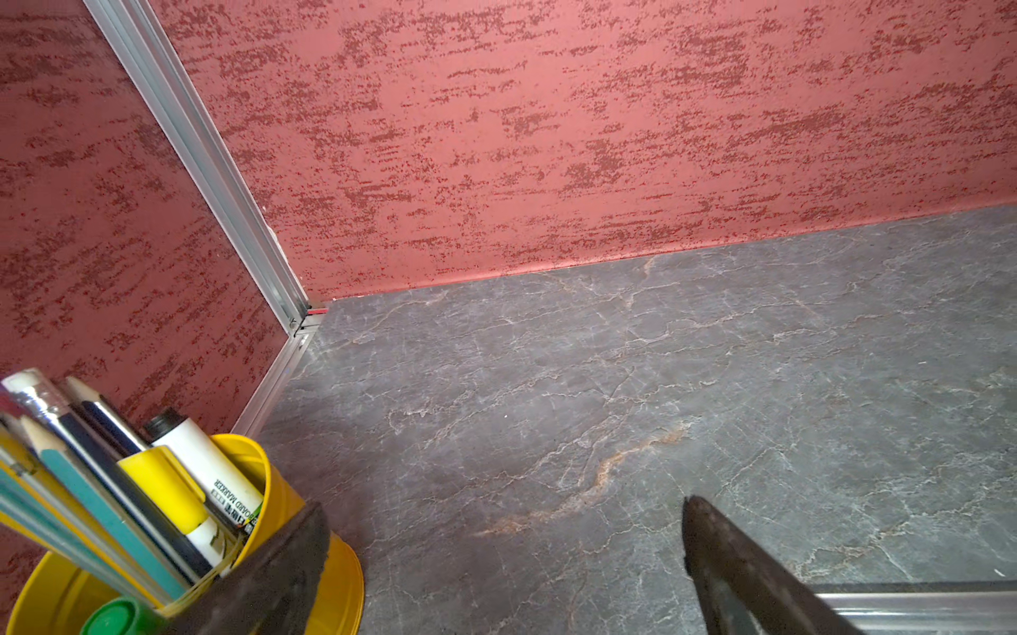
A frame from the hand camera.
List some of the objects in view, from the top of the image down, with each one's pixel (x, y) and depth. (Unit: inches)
- pencil: [105, 418]; 6.2 in
- yellow highlighter: [156, 471]; 6.2 in

